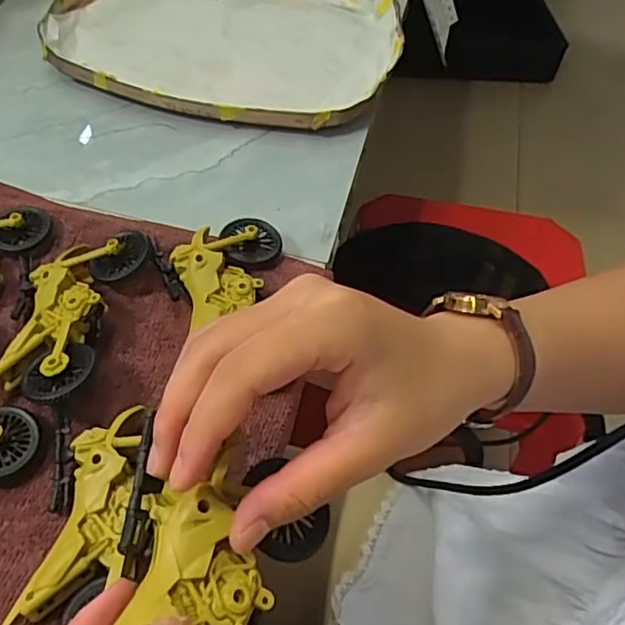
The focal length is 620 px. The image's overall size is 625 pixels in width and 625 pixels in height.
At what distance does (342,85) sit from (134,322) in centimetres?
28.3

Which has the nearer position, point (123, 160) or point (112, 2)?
point (123, 160)

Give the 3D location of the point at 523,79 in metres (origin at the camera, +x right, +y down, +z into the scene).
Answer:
(0.667, -0.741, 2.019)

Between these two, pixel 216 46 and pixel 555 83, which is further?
pixel 555 83

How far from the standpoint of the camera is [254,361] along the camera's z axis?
19.5cm

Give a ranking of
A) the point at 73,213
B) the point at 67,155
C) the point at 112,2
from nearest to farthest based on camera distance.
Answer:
the point at 73,213 < the point at 67,155 < the point at 112,2

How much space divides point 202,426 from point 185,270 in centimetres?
17.5

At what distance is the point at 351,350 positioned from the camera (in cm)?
20.3

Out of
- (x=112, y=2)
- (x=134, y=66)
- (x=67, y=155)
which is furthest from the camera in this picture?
(x=112, y=2)

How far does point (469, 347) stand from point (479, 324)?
0.018 m

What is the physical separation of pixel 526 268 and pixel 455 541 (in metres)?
0.423

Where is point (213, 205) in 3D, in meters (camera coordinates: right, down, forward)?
(-0.067, -0.073, 0.417)

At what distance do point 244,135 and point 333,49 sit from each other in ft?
0.444

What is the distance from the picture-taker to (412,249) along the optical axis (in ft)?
2.268

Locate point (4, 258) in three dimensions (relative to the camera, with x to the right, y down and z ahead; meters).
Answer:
(-0.186, -0.033, 0.361)

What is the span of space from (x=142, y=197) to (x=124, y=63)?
0.155 m

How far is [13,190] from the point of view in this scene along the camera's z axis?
40.3cm

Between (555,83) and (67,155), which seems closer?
(67,155)

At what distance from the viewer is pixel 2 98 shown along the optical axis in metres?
0.463

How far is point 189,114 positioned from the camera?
46.3 cm

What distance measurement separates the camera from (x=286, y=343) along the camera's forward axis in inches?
7.71

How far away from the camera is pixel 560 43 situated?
2020mm

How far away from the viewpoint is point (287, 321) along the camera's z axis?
0.203 m
